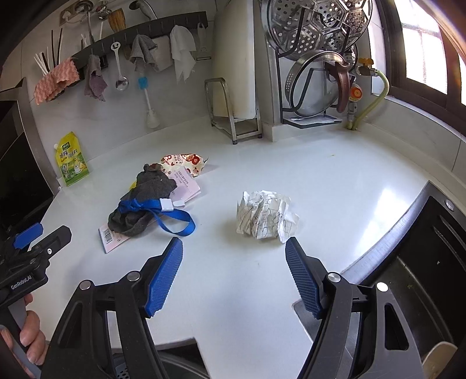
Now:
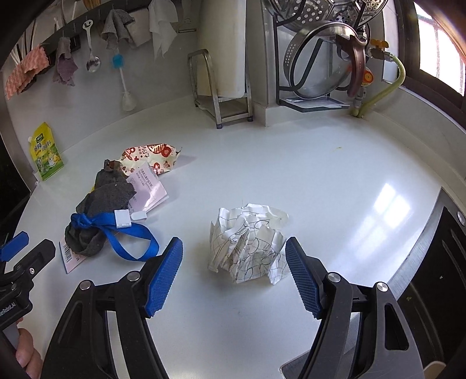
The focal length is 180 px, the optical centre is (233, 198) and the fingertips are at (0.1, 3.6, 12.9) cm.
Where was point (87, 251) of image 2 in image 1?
[132, 230]
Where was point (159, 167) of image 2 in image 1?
[190, 172]
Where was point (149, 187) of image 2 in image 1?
[186, 184]
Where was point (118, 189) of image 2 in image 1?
[163, 183]
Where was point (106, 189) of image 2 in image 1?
[152, 183]
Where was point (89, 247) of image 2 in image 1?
[135, 227]
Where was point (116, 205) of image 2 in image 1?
[161, 195]
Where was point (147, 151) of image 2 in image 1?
[181, 159]
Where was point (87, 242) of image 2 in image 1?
[133, 223]
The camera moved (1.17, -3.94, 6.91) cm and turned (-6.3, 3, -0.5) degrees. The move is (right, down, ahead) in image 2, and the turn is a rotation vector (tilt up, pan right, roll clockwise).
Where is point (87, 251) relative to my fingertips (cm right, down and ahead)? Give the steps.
Match in image 1: (132, 230)
Lens distortion: too large to triangulate
Estimated depth ≈ 14.3 cm
Right of the camera ≈ -16.3 cm
Down from the camera ≈ 5.8 cm
From the fingertips = (right, down, depth) - fingertips = (-16.3, 5.8, 14.3) - (0.1, 3.6, 12.9) = (-16.4, 2.2, 1.4) cm
Between the fingers? no
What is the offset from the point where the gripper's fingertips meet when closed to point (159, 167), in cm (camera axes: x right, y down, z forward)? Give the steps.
Match in image 1: (190, 172)
Lens distortion: too large to triangulate
Estimated depth ≈ 24.3 cm
Right of the camera ≈ -10.9 cm
Down from the camera ≈ -4.6 cm
From the fingertips = (right, down, depth) - fingertips = (-10.9, -4.6, 24.3) - (0.1, 3.6, 12.9) = (-11.0, -8.2, 11.4) cm
Between the fingers? no
